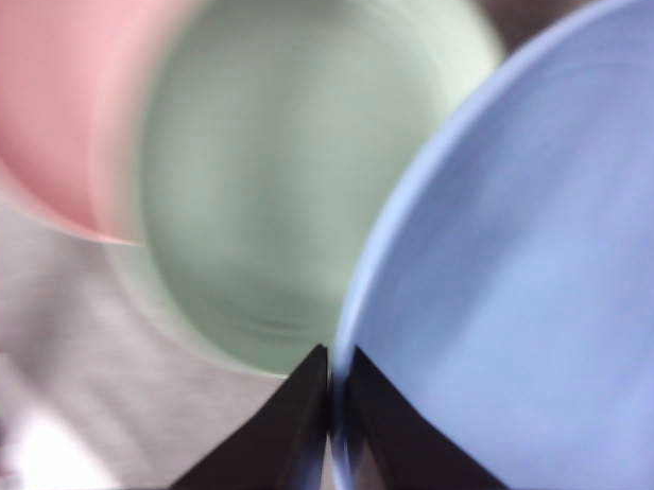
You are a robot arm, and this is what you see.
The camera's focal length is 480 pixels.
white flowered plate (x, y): Not in frame.
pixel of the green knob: Can't see any green knob.
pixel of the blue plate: (516, 279)
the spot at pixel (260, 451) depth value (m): 0.075
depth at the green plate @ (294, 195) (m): 0.230
